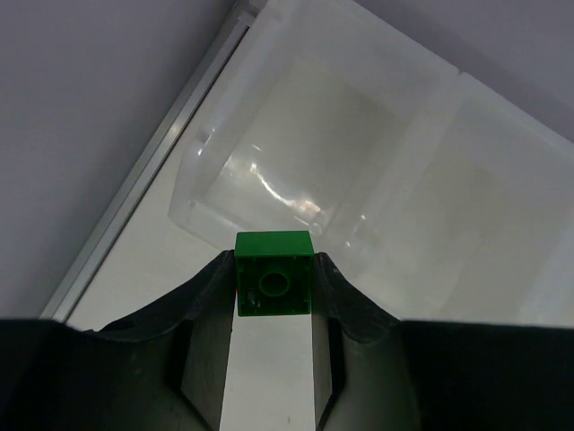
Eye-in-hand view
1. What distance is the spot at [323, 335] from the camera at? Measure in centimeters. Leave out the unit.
9
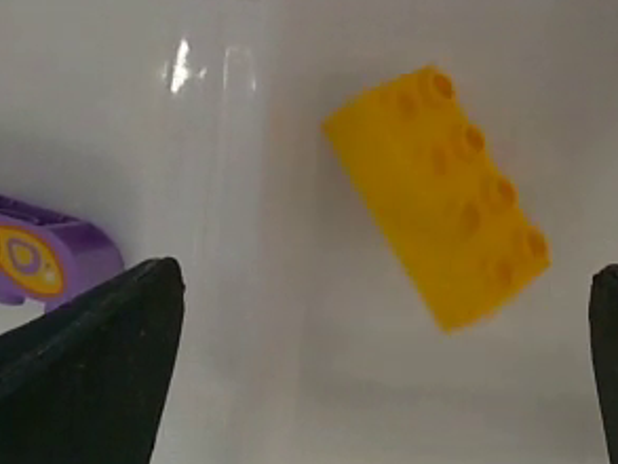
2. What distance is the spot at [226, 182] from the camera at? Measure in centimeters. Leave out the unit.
17
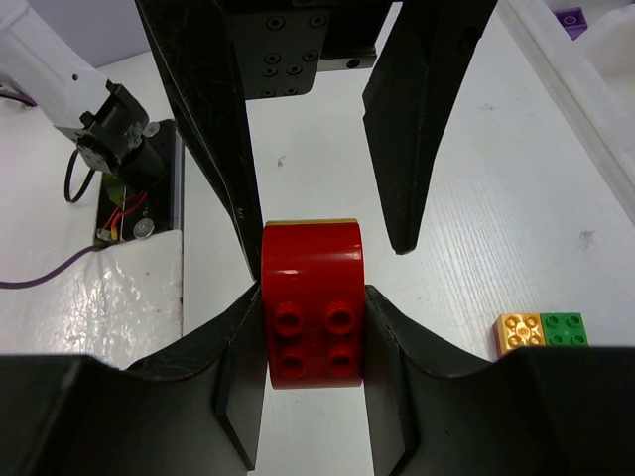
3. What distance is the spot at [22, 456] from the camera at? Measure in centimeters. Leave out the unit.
3
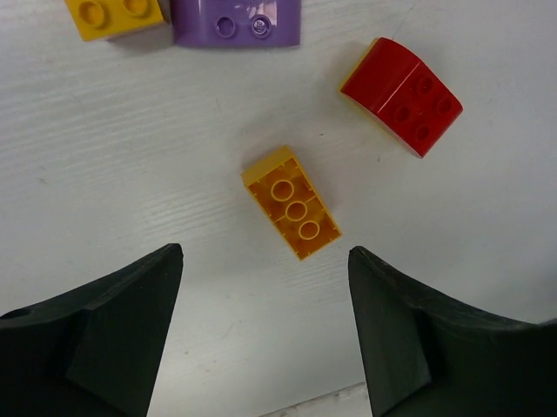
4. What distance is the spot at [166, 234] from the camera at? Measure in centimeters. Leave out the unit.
21
